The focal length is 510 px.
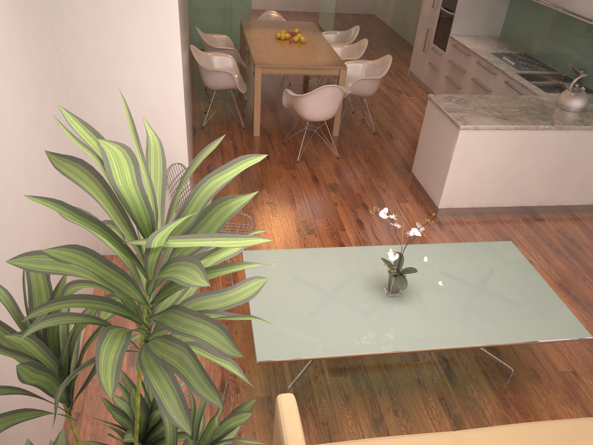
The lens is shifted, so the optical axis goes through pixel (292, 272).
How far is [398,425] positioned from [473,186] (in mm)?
2626

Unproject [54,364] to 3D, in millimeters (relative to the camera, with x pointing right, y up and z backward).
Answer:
(-701, -272, -1504)

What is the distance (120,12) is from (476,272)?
2661mm

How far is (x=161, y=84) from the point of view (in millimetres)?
3286

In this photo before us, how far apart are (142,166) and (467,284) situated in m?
2.46

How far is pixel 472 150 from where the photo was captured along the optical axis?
4.44 meters

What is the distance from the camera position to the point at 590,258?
14.6 feet

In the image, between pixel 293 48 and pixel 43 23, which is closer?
pixel 43 23

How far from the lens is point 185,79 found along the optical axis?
3.76 metres

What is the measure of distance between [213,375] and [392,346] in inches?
45.0

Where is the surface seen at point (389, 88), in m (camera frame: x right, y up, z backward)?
(1.46, 2.77, -7.71)

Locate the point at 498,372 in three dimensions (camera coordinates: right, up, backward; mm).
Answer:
(1340, -654, -3324)

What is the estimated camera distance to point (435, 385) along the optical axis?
3.20m

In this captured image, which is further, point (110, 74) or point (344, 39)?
point (344, 39)

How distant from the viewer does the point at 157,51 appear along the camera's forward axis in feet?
10.4

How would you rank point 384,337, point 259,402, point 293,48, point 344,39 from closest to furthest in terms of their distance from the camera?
point 384,337
point 259,402
point 293,48
point 344,39

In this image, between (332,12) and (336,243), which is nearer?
(336,243)

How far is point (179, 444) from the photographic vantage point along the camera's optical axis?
2.76 metres

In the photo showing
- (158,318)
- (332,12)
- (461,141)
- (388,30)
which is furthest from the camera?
(388,30)

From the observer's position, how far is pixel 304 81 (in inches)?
302

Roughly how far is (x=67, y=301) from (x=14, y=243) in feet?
4.37

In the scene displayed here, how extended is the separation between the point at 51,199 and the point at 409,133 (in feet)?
19.4

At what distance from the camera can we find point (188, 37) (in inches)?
237
